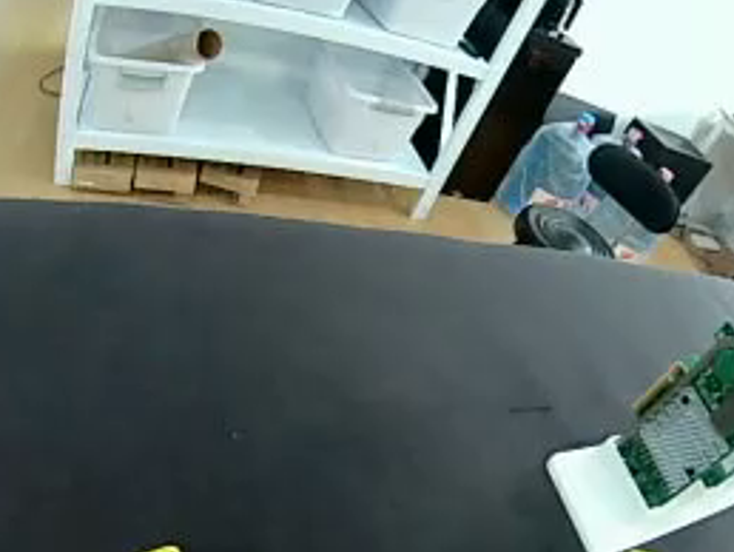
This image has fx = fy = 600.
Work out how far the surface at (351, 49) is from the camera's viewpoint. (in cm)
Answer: 181.9 cm
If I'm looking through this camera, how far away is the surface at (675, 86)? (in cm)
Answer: 250.7 cm
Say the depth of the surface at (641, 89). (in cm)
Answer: 249.5 cm
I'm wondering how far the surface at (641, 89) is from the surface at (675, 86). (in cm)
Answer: 20.4 cm
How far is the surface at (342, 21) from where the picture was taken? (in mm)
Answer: 1441 mm
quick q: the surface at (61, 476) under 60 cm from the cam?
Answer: Yes
